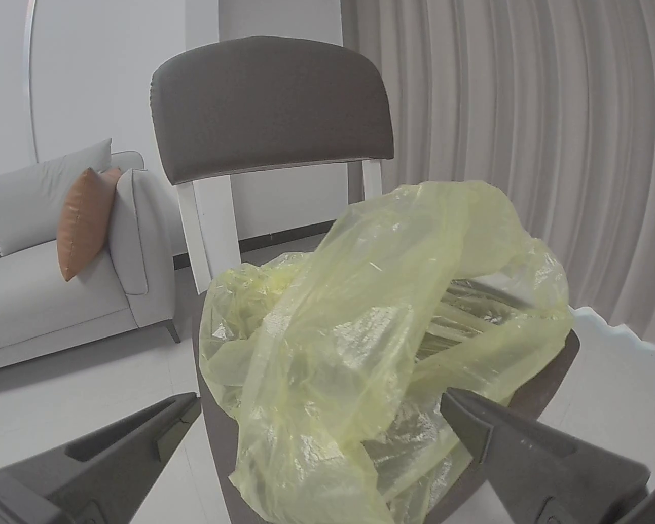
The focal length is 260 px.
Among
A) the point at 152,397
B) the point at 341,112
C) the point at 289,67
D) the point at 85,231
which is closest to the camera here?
the point at 289,67

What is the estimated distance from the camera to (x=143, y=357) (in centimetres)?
79.0

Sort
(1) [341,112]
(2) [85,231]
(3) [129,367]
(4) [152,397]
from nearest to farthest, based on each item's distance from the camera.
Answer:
(1) [341,112] < (2) [85,231] < (4) [152,397] < (3) [129,367]

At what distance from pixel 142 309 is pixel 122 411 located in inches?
12.74

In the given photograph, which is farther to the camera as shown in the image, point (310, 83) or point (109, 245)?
point (109, 245)

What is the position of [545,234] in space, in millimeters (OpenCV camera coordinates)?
(990, -127, 1000)

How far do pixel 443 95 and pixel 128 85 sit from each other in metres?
1.68

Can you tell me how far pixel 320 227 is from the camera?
196.8 cm

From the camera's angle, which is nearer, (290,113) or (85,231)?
(290,113)

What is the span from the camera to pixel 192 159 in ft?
1.02

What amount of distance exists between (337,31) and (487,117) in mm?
1297

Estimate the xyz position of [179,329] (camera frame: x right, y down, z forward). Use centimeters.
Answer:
(-59.2, 27.1, 95.3)

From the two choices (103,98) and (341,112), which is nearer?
(341,112)

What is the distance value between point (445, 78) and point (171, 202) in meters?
1.62

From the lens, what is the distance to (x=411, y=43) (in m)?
1.24

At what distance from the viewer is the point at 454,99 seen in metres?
1.21

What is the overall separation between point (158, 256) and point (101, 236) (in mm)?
184

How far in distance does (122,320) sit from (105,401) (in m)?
0.27

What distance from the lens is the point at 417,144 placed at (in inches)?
57.29

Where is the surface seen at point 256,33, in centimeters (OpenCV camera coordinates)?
(-42.4, -144.1, 130.0)

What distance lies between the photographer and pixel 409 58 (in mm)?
1276

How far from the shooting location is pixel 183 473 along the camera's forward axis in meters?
0.45

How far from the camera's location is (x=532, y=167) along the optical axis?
101.4 centimetres
